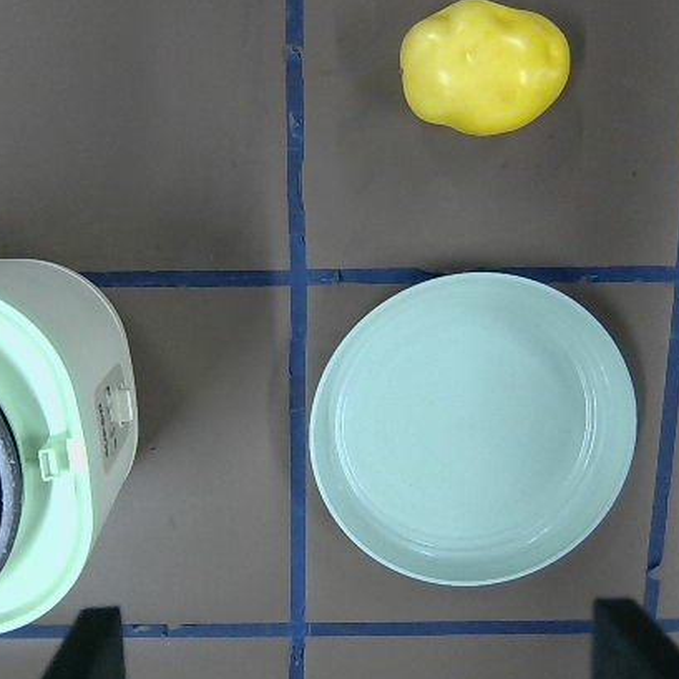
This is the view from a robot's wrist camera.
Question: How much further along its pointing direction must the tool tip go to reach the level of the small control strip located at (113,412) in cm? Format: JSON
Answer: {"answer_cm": 22.8}

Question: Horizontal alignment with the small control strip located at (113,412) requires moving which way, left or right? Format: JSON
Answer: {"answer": "left"}

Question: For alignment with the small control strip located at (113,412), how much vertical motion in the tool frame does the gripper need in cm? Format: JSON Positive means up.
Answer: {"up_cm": 0.1}

